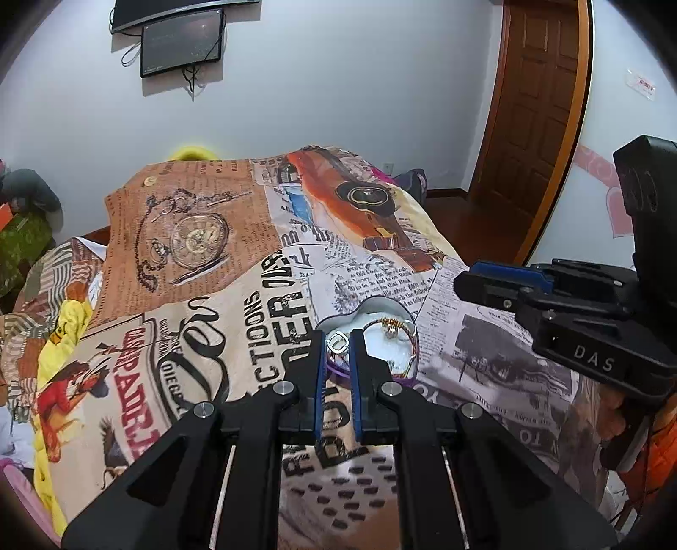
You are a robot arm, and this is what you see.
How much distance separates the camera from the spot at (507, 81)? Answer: 121 centimeters
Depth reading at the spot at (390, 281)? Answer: 33 centimeters
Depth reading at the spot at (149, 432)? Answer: 16 centimeters
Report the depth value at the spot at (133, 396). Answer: 18 centimeters
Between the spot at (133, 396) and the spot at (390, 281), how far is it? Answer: 33 centimeters
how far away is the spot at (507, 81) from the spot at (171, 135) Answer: 222 centimeters
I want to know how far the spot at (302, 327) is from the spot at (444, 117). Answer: 190 centimeters
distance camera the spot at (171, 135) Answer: 96 centimeters
